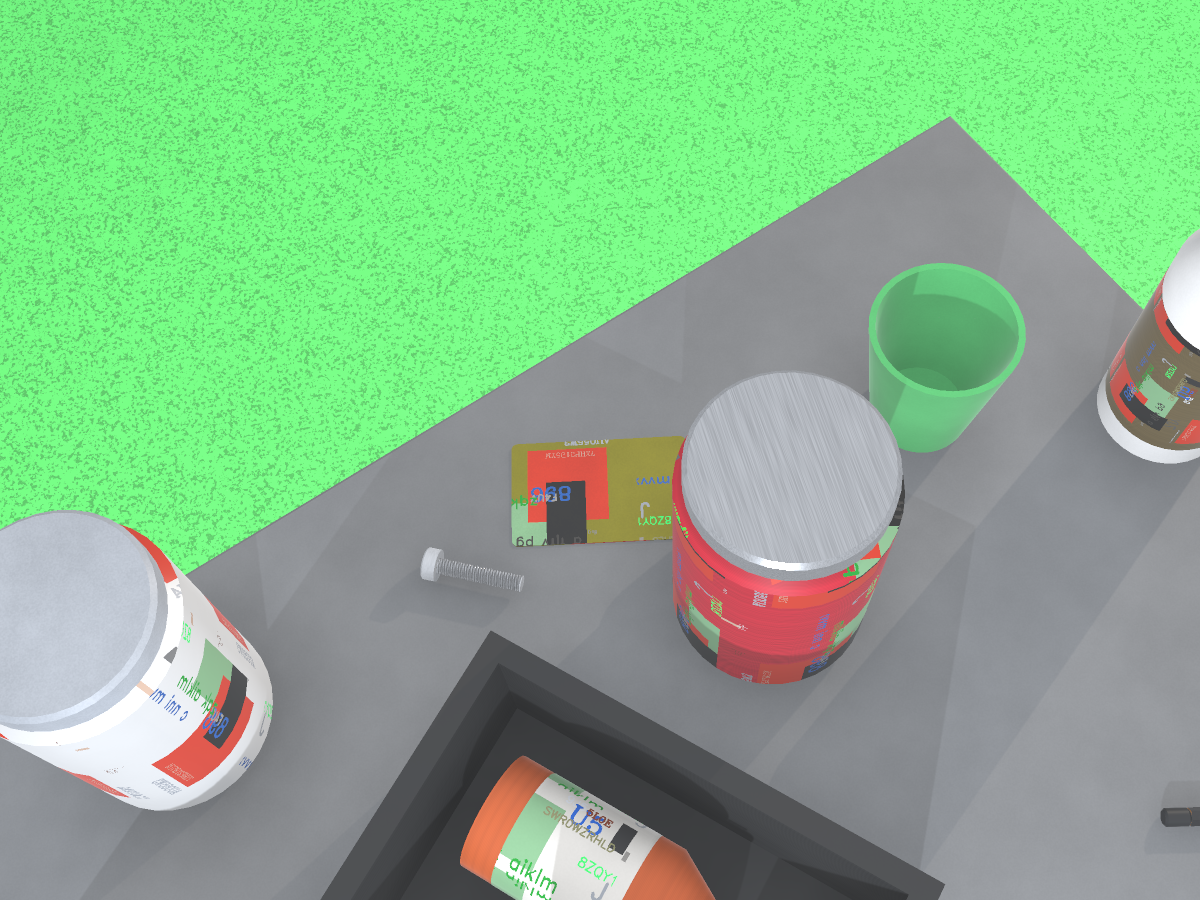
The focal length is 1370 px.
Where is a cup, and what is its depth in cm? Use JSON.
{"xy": [940, 351], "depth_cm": 66.4}
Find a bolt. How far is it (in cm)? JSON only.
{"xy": [466, 571], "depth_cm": 63.7}
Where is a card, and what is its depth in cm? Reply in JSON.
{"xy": [593, 491], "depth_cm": 66.2}
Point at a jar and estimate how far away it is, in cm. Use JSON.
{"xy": [123, 664], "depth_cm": 48.0}
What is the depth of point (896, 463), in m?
0.502
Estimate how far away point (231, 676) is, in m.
0.562
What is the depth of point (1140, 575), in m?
0.631
